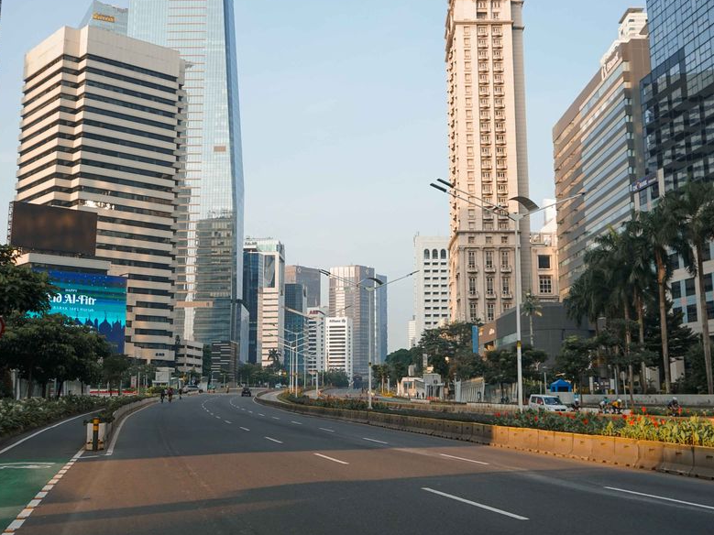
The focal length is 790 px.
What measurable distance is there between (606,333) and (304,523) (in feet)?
216

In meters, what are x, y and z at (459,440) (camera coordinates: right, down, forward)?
(4.23, 7.10, 32.77)

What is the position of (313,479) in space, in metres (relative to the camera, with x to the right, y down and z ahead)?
(-0.90, 4.44, 16.75)

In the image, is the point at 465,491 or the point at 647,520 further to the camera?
the point at 465,491

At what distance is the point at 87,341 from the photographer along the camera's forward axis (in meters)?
62.4

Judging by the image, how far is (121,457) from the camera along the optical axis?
76.7 feet

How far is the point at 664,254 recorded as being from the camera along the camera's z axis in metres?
68.9

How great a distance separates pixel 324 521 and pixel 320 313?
65622mm

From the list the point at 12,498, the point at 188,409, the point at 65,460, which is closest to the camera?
the point at 12,498

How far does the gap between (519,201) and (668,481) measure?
17.7 meters

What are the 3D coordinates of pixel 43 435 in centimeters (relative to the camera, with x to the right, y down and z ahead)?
(-1329, 711, 3380)

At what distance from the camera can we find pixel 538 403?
55.6m

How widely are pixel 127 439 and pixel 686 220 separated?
51.8 meters

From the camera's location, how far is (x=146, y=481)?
17.0m

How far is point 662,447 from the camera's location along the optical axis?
20180 mm

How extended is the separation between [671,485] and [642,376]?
214 feet

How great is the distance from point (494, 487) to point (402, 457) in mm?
7496

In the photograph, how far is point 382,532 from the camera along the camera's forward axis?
34.8ft

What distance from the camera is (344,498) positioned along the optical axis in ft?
45.4

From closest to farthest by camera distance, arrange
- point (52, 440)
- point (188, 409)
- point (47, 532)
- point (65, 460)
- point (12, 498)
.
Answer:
point (47, 532)
point (12, 498)
point (65, 460)
point (52, 440)
point (188, 409)

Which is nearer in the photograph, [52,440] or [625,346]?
[52,440]

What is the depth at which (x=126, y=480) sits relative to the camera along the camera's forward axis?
17.3 meters

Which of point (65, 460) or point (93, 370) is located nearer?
point (65, 460)
